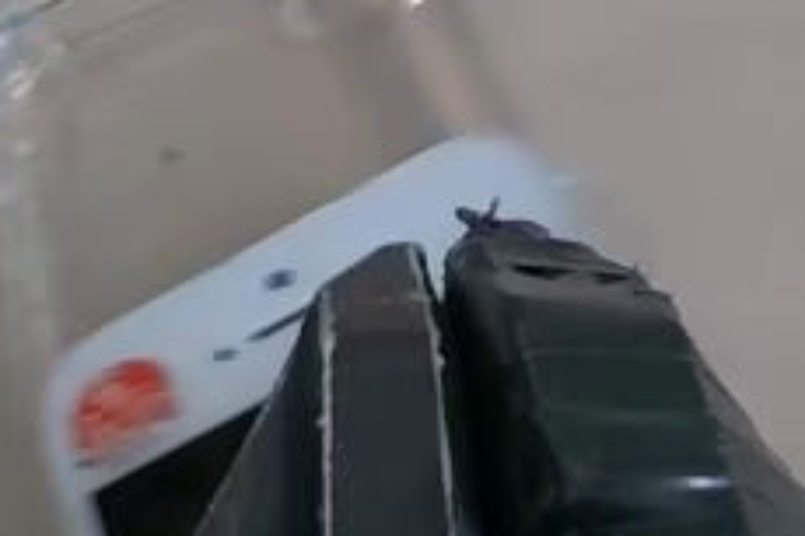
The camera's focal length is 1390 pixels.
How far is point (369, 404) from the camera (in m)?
0.071
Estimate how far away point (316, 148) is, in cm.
16.2
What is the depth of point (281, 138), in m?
0.164
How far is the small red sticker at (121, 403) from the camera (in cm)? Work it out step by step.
Physical size ≈ 1.1 cm
Edges: (75, 431), (169, 376)
Apparent size = √((169 - 75)² + (431 - 376)²) = 109 px
Depth = focal length × physical size / apparent size = 1390 × 1.1 / 109 = 14.0 cm
